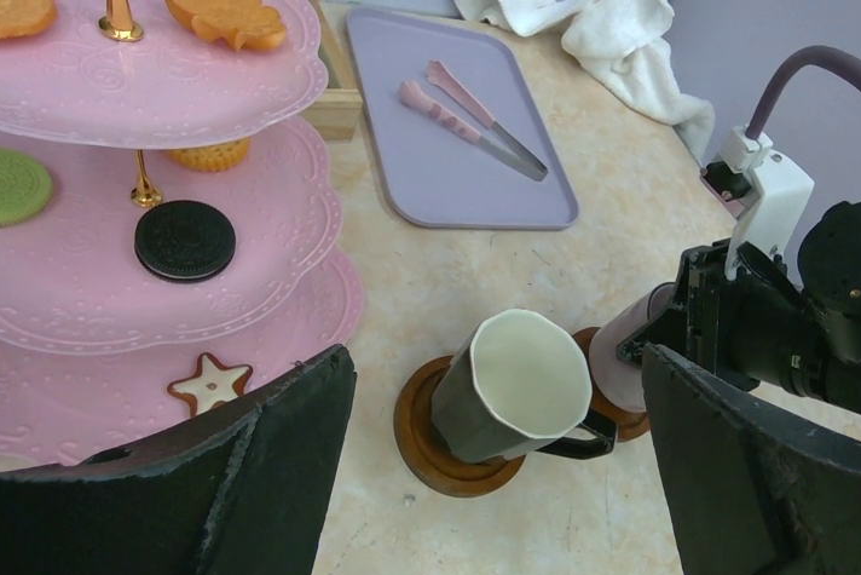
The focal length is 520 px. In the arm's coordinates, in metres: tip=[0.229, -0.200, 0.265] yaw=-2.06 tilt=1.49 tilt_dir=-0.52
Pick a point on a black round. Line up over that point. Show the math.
Black round: pixel (184, 230)
Where the gripper would land: (339, 525)
Gap right in the picture: about -0.119 m
Gap up in the picture: about 0.107 m
Picture right, in the arm's axes = (cos(yaw), sin(yaw)) = (cos(-2.06), sin(-2.06)) = (-0.470, -0.883)
Picture up, in the arm's axes = (-sin(yaw), cos(yaw)) = (0.883, -0.470)
Move = gap right * picture right + gap up * picture up = -0.119 * (-0.470, -0.883) + 0.107 * (0.883, -0.470) = (0.150, 0.055) m
Goal = tip + move = (0.229, -0.200) + (0.150, 0.055) = (0.379, -0.145) m
Distance to move = sqrt(0.150^2 + 0.055^2) = 0.160 m
Lined up before moving (within 0.02 m)? 0.160 >= 0.02, so no
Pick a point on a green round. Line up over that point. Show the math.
Green round: pixel (12, 178)
Where the gripper would land: (339, 525)
Gap right in the picture: about -0.198 m
Gap up in the picture: about 0.117 m
Picture right, in the arm's axes = (cos(yaw), sin(yaw)) = (cos(-2.06), sin(-2.06)) = (-0.470, -0.883)
Picture up, in the arm's axes = (-sin(yaw), cos(yaw)) = (0.883, -0.470)
Move = gap right * picture right + gap up * picture up = -0.198 * (-0.470, -0.883) + 0.117 * (0.883, -0.470) = (0.196, 0.120) m
Goal = tip + move = (0.229, -0.200) + (0.196, 0.120) = (0.425, -0.080) m
Distance to move = sqrt(0.196^2 + 0.120^2) = 0.230 m
Lined up before moving (within 0.02 m)? 0.230 >= 0.02, so no
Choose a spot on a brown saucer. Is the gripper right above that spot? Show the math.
Brown saucer: pixel (457, 478)
Where the gripper would land: (339, 525)
Gap right in the picture: about 0.077 m
Gap up in the picture: about 0.036 m
Picture right, in the arm's axes = (cos(yaw), sin(yaw)) = (cos(-2.06), sin(-2.06)) = (-0.470, -0.883)
Picture up, in the arm's axes = (-sin(yaw), cos(yaw)) = (0.883, -0.470)
Move = gap right * picture right + gap up * picture up = 0.077 * (-0.470, -0.883) + 0.036 * (0.883, -0.470) = (-0.004, -0.085) m
Goal = tip + move = (0.229, -0.200) + (-0.004, -0.085) = (0.225, -0.285) m
Distance to move = sqrt((-0.004)^2 + (-0.085)^2) = 0.085 m
Lined up (within 0.02 m)? 0.085 >= 0.02, so no
